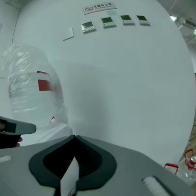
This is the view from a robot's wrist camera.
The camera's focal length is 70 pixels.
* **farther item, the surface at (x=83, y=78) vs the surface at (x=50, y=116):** surface at (x=83, y=78)
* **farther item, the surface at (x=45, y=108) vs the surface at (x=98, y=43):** surface at (x=98, y=43)
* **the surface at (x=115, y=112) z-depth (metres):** 0.406
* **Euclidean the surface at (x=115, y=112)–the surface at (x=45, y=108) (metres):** 0.371
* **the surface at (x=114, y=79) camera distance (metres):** 0.394
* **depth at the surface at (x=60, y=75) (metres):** 0.413
